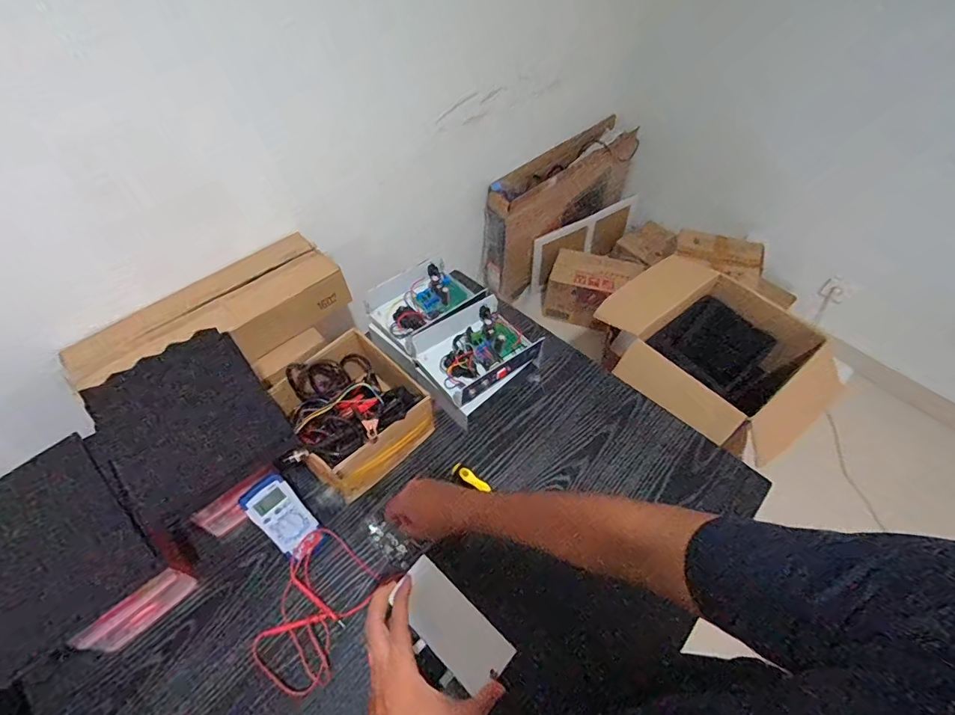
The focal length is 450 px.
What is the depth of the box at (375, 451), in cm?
78.7
